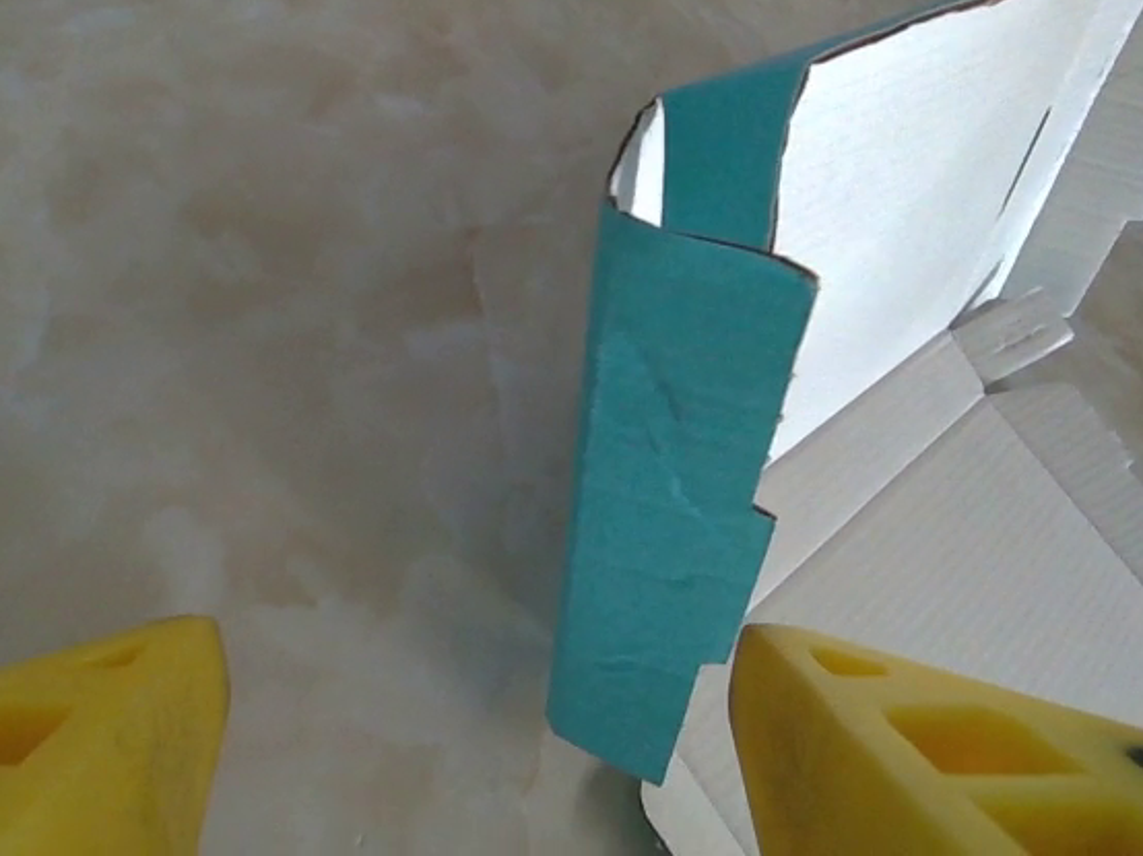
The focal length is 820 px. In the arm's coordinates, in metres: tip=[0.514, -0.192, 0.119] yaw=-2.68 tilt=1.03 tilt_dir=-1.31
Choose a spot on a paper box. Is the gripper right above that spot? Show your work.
Paper box: at (714, 221)
Going straight down, the gripper lands at: (333, 749)
Error right in the picture ≈ 0.028 m
Error up in the picture ≈ 0.060 m
Picture right, in the arm's axes = (cos(yaw), sin(yaw)) = (cos(-2.68), sin(-2.68)) = (-0.895, -0.445)
Picture up, in the arm's axes = (-sin(yaw), cos(yaw)) = (0.445, -0.895)
Move = error right × picture right + error up × picture up = 0.028 × (-0.895, -0.445) + 0.060 × (0.445, -0.895) = (0.002, -0.066) m
New position = tip + move = (0.514, -0.192) + (0.002, -0.066) = (0.516, -0.258) m
Distance to move = √(0.002² + (-0.066)²) = 0.066 m
Lined up (within 0.02 m)? 0.066 ≥ 0.02, so no
